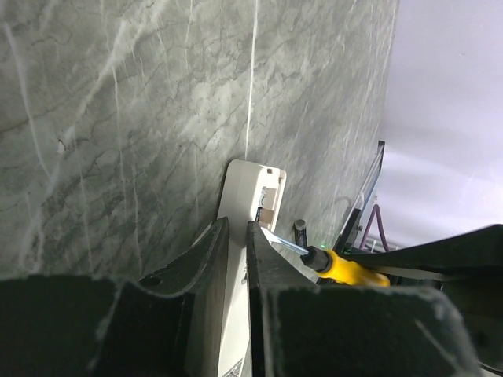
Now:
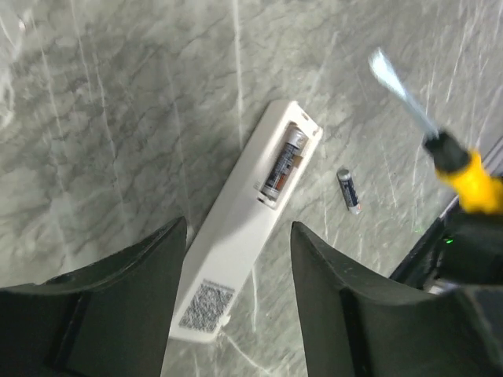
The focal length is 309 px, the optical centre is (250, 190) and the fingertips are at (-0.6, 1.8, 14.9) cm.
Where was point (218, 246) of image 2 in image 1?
[223, 333]
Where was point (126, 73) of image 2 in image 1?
[160, 179]
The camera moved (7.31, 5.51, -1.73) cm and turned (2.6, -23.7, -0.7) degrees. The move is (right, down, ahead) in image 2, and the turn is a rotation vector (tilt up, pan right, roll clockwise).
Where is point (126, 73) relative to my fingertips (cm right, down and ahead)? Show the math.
In image 1: (160, 179)
Lens distortion: small
With the camera's turn undone = (160, 179) rotated by (-2.6, 23.7, 0.7) degrees = (291, 193)
Disparity in x = 291 − 126 = 165 px
Pixels from centre = 291 − 250 = 41 px
Depth = (focal length × move right − pixels from centre × move ahead) / disparity = (309 × 7.31 − 41 × (-1.73)) / 165 = (2258.79 − (-70.93)) / 165 = 2329.72 / 165 = 14.1 cm
Right of the camera = (x − centre x) × depth / focal length = (126 − 250) × 14.1 / 309 = -5.7 cm
Down from the camera = (y − centre y) × depth / focal length = (73 − 190) × 14.1 / 309 = -5.3 cm
From the fingertips = (right, down, depth) − fingertips = (-5.7, -5.3, 14.1) − (-0.6, 1.8, 14.9) = (-5.1, -7.1, -0.8) cm
Would the fingertips close on that exact spot? no
